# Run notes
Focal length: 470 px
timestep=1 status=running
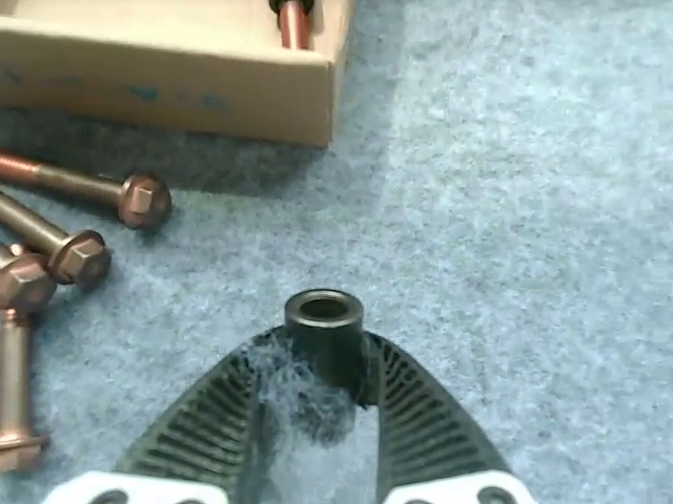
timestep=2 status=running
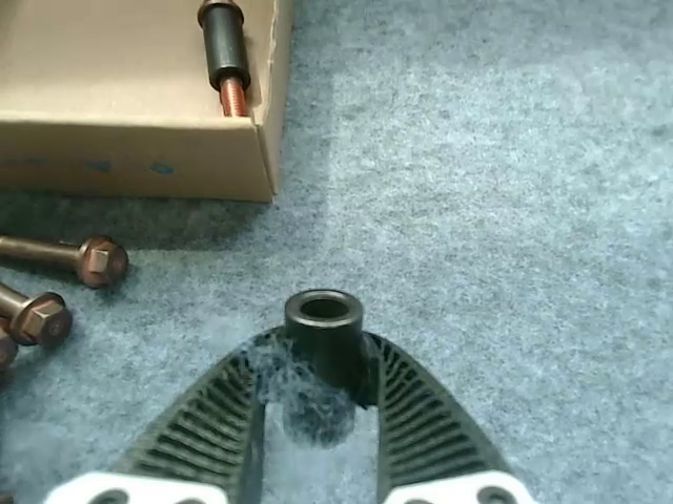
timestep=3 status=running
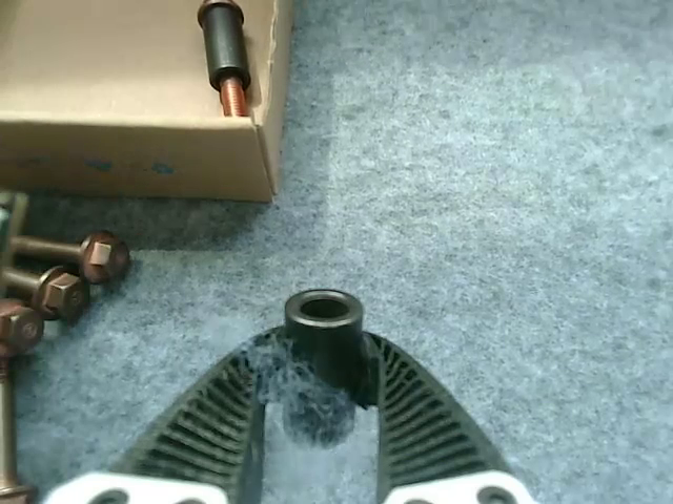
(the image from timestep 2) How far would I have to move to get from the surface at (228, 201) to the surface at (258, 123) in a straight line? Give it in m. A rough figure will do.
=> 0.05 m
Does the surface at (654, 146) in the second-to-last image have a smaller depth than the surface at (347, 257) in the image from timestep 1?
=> nope
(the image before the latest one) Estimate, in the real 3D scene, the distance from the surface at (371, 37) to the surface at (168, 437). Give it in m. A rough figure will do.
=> 0.21 m
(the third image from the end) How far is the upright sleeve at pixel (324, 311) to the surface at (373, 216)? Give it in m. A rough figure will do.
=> 0.07 m
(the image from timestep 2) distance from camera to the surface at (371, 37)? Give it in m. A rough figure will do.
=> 0.23 m
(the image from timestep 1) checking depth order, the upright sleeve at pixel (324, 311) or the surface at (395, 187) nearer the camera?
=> the upright sleeve at pixel (324, 311)
